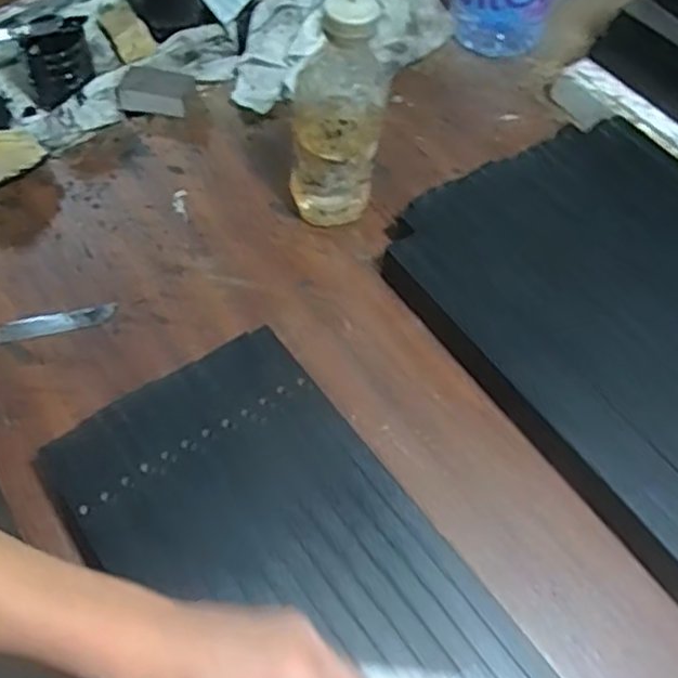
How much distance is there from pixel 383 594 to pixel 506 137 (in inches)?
17.64

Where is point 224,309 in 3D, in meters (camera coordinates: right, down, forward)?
(-0.095, -0.025, 0.617)

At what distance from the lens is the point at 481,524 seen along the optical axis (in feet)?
1.78

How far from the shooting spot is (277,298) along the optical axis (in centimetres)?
62.5

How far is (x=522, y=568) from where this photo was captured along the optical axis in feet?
1.75

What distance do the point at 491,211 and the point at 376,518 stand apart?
0.26 meters

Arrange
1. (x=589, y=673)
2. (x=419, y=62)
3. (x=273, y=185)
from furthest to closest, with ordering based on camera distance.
(x=419, y=62) → (x=273, y=185) → (x=589, y=673)

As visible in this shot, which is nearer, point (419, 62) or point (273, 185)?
point (273, 185)

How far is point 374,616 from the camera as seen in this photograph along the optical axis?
1.531 feet

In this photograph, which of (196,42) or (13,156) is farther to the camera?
(196,42)

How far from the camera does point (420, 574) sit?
0.49m

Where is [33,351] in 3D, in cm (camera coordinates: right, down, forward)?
(-24.6, 0.9, 59.4)

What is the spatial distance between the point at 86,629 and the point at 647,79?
0.65m

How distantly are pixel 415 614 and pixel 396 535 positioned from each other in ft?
0.16

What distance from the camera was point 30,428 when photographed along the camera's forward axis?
1.817 feet

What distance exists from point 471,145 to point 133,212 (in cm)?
32.7

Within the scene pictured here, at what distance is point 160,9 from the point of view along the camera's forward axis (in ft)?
2.42

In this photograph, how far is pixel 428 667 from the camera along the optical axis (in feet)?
1.49

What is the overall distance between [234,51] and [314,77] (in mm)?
241

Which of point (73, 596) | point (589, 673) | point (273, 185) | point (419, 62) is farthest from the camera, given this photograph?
point (419, 62)

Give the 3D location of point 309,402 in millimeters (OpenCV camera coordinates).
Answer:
(-22, 44, 539)

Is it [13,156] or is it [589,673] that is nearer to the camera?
[589,673]

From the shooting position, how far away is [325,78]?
1.787ft
